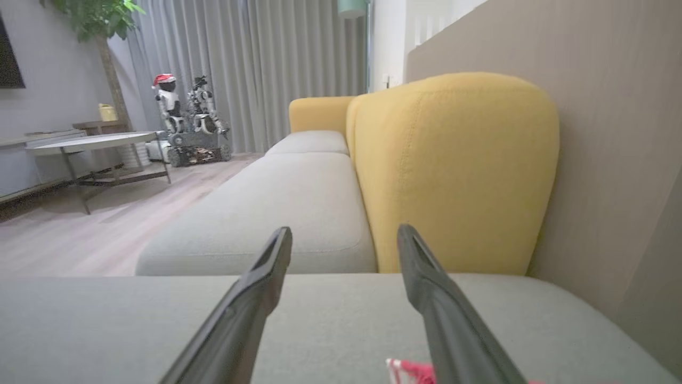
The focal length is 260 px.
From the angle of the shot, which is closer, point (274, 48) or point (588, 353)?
point (588, 353)

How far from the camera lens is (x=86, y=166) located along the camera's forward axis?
90.18 inches

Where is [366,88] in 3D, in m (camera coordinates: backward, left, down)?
(-3.437, -0.333, -1.644)

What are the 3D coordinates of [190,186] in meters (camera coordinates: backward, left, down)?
(-2.242, 1.294, -0.229)

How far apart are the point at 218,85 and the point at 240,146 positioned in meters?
0.797

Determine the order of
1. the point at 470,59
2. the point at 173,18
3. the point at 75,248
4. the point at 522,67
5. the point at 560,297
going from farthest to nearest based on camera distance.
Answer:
the point at 173,18
the point at 75,248
the point at 470,59
the point at 522,67
the point at 560,297

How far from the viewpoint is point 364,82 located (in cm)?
341.4

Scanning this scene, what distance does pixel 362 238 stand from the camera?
0.640 meters

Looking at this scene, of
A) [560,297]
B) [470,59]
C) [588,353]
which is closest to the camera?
[588,353]

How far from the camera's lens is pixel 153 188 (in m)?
2.242

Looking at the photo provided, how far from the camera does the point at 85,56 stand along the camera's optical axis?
8.186ft

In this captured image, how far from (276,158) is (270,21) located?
8.900 feet

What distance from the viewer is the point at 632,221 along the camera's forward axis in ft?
1.173

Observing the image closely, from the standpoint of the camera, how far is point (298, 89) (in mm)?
3427

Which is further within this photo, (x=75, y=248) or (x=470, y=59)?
(x=75, y=248)

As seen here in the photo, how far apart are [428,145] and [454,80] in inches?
4.90

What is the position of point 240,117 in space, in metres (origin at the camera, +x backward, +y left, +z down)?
(-3.499, 1.354, -1.291)

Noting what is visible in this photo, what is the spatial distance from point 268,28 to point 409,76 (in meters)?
2.507

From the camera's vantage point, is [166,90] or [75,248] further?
[166,90]

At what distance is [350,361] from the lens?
0.898 feet

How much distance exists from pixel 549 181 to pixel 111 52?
407.5 cm

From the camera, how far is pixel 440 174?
0.455 meters

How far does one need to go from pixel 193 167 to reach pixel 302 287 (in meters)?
3.053
